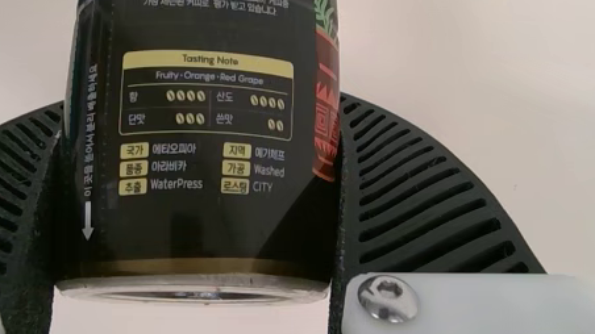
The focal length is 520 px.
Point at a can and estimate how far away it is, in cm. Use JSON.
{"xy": [199, 154], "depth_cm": 8.8}
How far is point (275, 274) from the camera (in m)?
0.088
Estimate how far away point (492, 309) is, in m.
0.061
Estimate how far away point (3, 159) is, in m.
0.095
